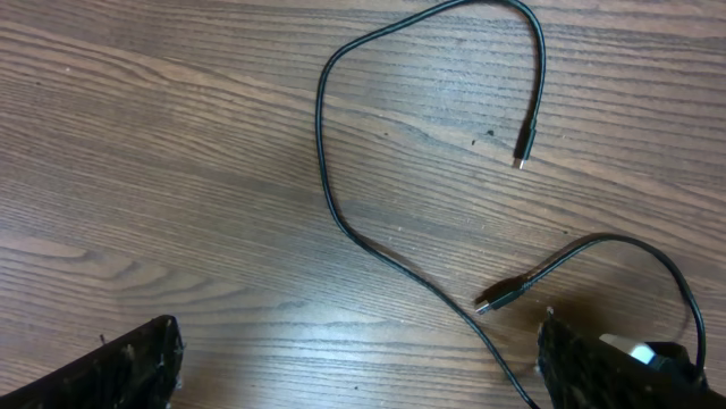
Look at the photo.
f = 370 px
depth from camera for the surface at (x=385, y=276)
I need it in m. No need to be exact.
Around 0.30 m.

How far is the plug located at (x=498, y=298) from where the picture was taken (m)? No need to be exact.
Around 0.30 m.

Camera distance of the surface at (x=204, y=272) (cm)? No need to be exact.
Around 30 cm.

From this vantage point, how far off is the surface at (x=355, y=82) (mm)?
Around 268 mm.

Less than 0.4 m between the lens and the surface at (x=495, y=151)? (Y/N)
Y.

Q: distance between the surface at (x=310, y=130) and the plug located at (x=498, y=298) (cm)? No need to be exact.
Around 20 cm.

